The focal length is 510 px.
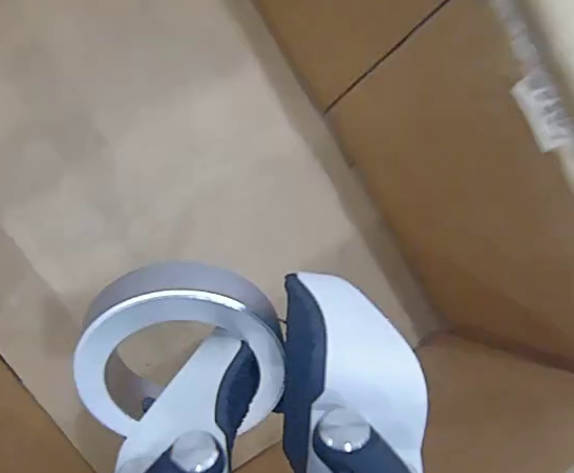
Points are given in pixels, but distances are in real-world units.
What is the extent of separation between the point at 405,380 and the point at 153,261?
0.21 m

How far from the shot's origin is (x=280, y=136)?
0.947 feet

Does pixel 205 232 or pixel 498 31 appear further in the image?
pixel 205 232

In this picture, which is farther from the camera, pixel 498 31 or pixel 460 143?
pixel 460 143

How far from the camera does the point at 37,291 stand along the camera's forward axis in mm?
262

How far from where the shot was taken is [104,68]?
271mm

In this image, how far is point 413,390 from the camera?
91mm

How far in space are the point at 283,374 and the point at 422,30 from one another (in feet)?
0.43

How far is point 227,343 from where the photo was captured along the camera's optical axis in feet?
0.38

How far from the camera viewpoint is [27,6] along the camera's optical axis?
26.4cm

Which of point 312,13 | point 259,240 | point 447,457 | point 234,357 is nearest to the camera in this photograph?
point 234,357

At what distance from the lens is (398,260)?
301 millimetres

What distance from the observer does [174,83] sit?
27.8 cm

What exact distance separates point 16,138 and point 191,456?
23.4cm

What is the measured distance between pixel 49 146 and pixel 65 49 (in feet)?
0.16

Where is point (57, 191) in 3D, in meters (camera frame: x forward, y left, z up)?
(0.266, 0.120, 0.023)

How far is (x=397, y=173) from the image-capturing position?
0.26 m

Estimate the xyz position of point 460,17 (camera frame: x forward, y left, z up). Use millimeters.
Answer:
(162, -52, 66)

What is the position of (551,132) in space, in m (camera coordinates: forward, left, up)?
(0.153, -0.078, 0.031)

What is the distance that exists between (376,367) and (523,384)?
149 mm

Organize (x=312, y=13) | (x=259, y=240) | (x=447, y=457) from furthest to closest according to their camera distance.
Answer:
1. (x=259, y=240)
2. (x=312, y=13)
3. (x=447, y=457)

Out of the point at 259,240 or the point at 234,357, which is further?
the point at 259,240

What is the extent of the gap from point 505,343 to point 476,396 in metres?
0.04
